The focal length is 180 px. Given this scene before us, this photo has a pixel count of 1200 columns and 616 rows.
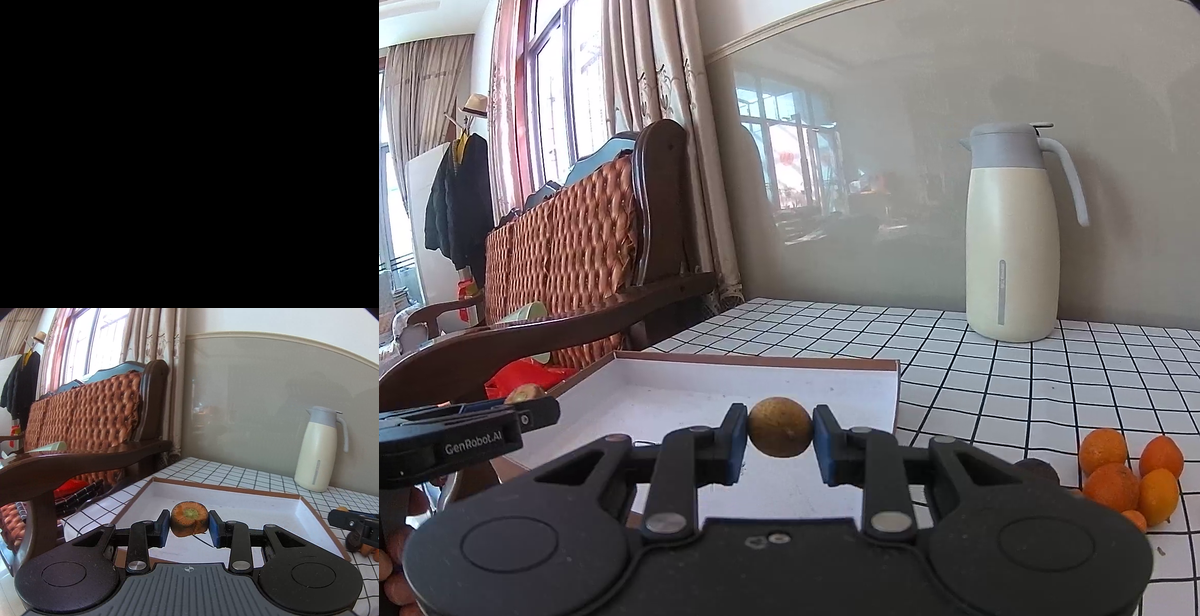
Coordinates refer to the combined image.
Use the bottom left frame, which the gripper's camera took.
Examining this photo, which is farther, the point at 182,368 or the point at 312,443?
the point at 182,368

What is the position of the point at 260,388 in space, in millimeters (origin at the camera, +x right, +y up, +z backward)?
(266, 314, -581)

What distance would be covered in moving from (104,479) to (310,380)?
87.7cm

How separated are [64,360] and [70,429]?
1224 millimetres

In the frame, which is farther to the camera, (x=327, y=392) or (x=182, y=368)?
(x=182, y=368)

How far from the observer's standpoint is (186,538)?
261 millimetres

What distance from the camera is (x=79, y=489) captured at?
1.823ft

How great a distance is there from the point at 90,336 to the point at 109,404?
102.4cm

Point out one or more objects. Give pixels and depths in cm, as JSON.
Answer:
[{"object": "carrot stub", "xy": [189, 519], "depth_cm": 13.3}, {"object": "white tray", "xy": [305, 512], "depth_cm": 29.7}]

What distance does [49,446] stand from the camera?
706 mm

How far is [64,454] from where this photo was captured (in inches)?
11.56

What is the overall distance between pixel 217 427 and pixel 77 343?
184.9cm

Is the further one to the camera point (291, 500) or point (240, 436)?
point (240, 436)

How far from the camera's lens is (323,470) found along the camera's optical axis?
43.5 cm

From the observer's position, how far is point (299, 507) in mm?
321

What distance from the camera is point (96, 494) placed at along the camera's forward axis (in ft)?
1.88

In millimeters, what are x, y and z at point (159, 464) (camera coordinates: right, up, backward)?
(-125, 30, -724)

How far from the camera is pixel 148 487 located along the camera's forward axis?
349 mm
